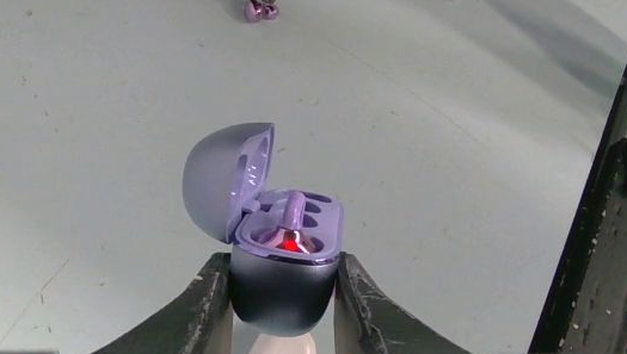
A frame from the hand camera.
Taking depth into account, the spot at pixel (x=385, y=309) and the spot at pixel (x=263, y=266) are 1.3 inches apart.
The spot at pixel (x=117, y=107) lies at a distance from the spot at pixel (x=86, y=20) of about 3.1 inches.
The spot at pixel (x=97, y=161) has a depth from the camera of 13.7 inches.
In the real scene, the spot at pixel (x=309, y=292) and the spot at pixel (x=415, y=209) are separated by 12.3 inches, point to point.
